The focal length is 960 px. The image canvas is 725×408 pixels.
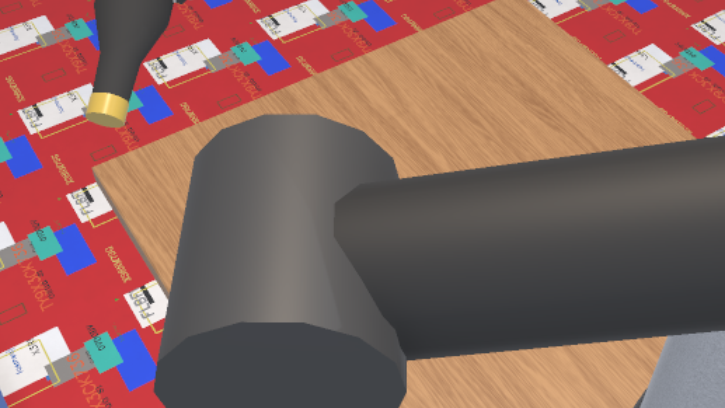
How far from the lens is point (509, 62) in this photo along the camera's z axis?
119.9 centimetres

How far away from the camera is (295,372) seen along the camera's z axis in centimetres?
30.3

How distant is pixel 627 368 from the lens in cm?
90.7

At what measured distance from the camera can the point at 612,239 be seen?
285 millimetres

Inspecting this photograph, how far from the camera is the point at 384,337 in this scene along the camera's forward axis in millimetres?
300

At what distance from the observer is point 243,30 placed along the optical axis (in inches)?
100.48

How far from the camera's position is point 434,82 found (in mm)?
1176

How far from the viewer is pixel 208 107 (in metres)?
2.357

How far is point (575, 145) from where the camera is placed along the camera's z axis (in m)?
1.102
